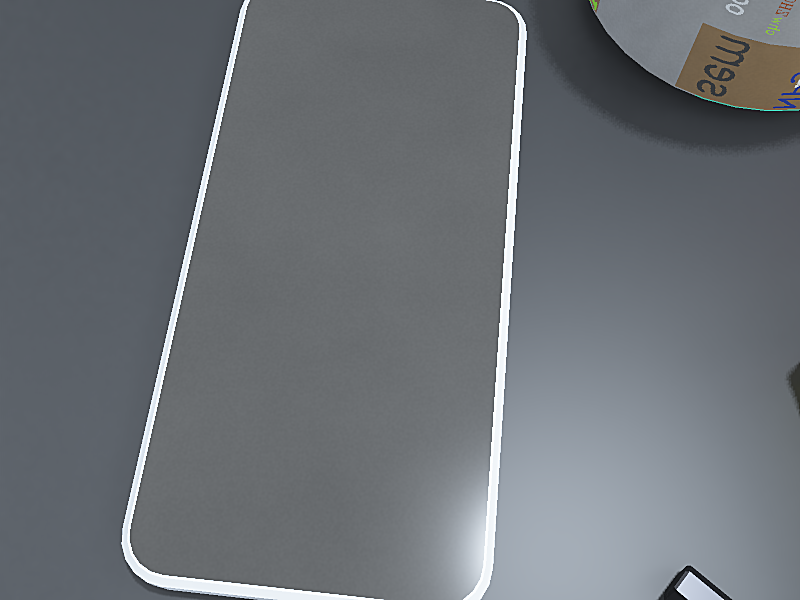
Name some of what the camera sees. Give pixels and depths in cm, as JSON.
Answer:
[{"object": "phone", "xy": [341, 312], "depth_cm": 19.6}]

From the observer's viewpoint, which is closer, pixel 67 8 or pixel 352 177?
pixel 352 177

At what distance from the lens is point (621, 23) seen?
22.2 centimetres

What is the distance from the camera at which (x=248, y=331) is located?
0.194m

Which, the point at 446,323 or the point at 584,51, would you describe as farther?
the point at 584,51

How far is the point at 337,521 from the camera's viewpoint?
0.178 meters

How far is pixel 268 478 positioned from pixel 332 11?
0.120m

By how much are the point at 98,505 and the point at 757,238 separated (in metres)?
0.159

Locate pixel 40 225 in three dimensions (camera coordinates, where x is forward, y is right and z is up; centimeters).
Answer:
(21.4, -8.5, 1.8)

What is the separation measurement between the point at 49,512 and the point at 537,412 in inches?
4.11

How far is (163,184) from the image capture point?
0.717 feet

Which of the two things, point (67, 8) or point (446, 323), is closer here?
point (446, 323)

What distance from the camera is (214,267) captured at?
0.200 meters

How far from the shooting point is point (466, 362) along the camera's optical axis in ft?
0.627

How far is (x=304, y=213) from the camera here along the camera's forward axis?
206 mm

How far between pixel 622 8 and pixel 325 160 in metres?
0.081

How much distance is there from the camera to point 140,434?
19.3 cm

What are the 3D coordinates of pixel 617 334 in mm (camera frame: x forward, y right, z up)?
(202, 49, -8)
